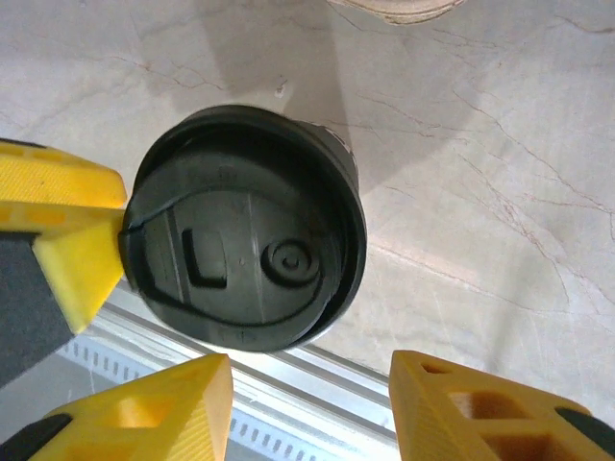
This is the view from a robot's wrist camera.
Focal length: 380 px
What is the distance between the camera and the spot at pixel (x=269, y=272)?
119 mm.
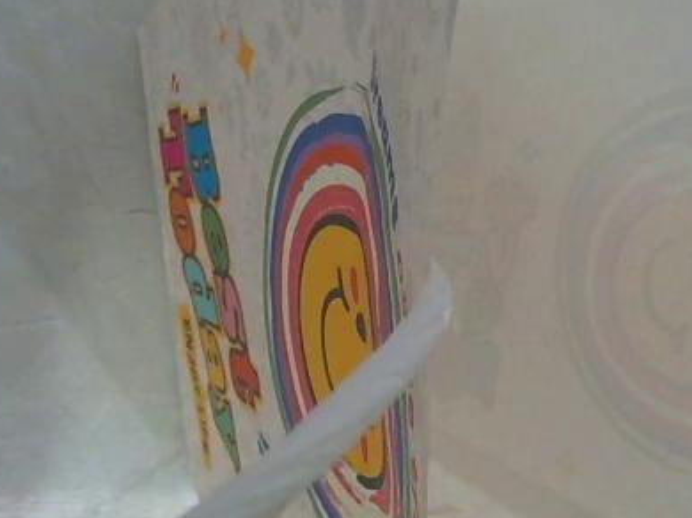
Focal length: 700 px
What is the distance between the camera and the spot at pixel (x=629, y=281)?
233 mm.
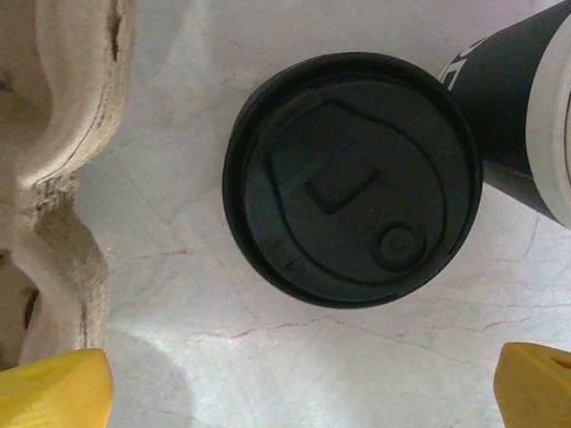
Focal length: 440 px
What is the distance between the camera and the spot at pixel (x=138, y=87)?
195 mm.
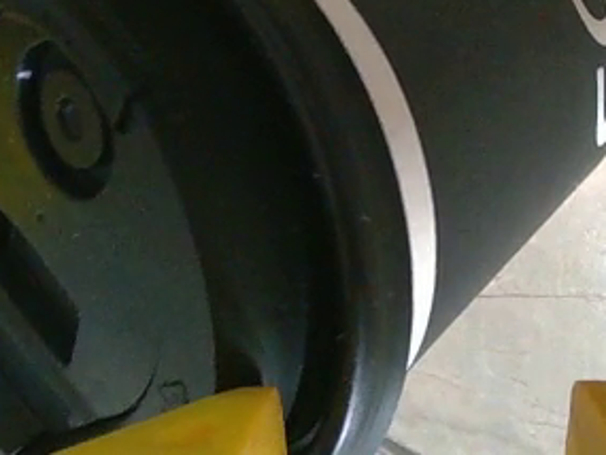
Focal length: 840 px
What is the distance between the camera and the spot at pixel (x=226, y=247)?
86 mm.
